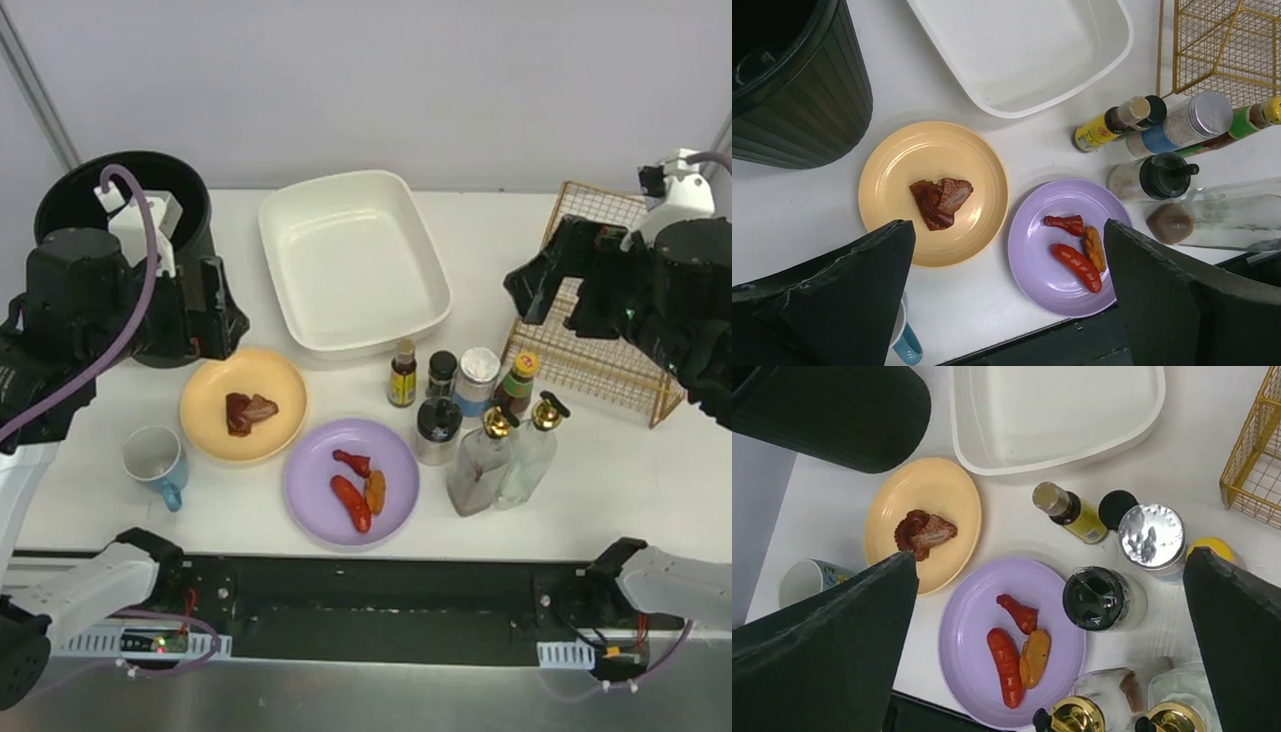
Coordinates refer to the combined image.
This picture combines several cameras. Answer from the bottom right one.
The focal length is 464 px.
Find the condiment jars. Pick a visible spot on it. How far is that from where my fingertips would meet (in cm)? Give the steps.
Where the fingertips would meet: pixel (1049, 557), depth ≈ 14.9 cm
Condiment jars: pixel (1150, 536), depth ≈ 39.6 cm
Forward = object depth - fingertip depth = 39.6 - 14.9 = 24.7 cm
Right of the fingertips ≈ 8.5 cm
Down from the fingertips ≈ 1.1 cm
Total distance = sqrt(forward^2 + right^2 + down^2) = sqrt(24.7^2 + 8.5^2 + 1.1^2) = 26.1 cm
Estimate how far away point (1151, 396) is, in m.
0.588
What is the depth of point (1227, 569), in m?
0.120
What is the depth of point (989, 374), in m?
0.695
